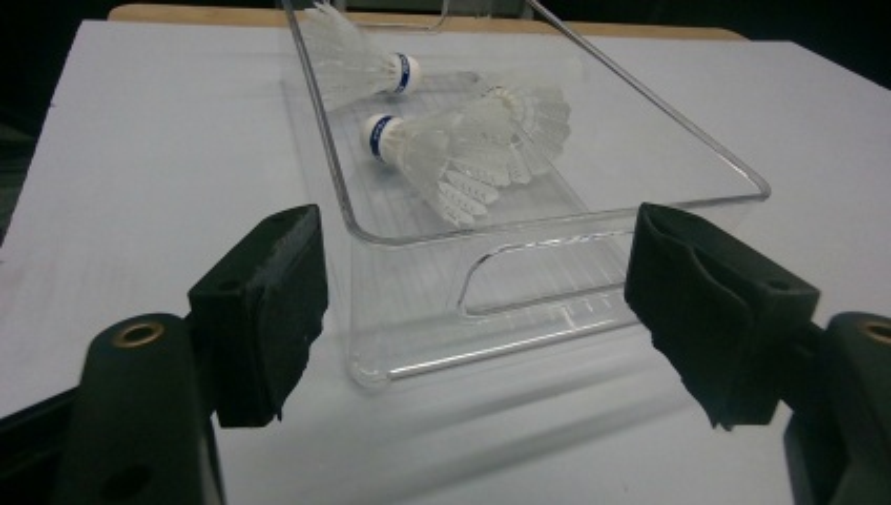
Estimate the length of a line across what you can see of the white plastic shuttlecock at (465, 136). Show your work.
Real size: about 6.2 cm
Opposite edges: (408, 182), (505, 105)
Size in pixels = sqrt((505 - 408)^2 + (182 - 105)^2) = 124 px
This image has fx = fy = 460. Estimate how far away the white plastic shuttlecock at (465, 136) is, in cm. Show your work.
Depth = focal length * real size / size in pixels = 460 * 6.2 / 124 = 23.0 cm
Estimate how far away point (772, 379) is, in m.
0.075
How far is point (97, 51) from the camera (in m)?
0.309
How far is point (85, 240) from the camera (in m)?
0.197
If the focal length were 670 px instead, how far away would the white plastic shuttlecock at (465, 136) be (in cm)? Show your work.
Depth = focal length * real size / size in pixels = 670 * 6.2 / 124 = 33.5 cm
